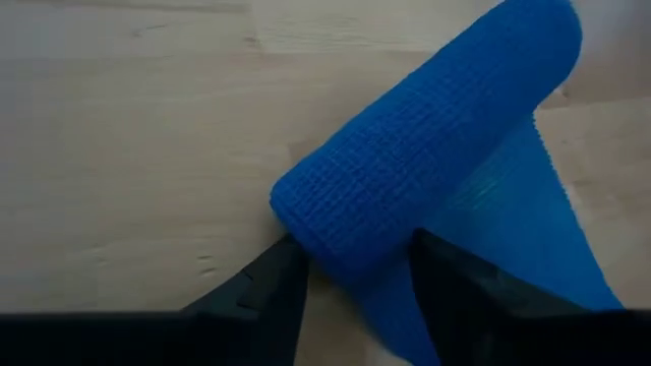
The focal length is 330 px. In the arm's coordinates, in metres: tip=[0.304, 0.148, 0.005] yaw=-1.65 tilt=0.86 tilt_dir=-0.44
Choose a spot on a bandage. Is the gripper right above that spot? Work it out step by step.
Bandage: at (427, 162)
Spot straight below the gripper: (358, 243)
Offset right in the image ≈ 0.009 m
Offset up in the image ≈ 0.018 m
Image right, in the arm's axes = (cos(yaw), sin(yaw)) = (cos(-1.65), sin(-1.65)) = (-0.079, -0.997)
Image up, in the arm's axes = (-sin(yaw), cos(yaw)) = (0.997, -0.079)
Move = offset right * image right + offset up * image up = 0.009 * (-0.079, -0.997) + 0.018 * (0.997, -0.079) = (0.017, -0.010) m
Goal = tip + move = (0.304, 0.148) + (0.017, -0.010) = (0.321, 0.138) m
Distance to move = sqrt(0.017^2 + (-0.010)^2) = 0.01972 m
Lined up (within 0.02 m)? 0.01972 < 0.02, so yes
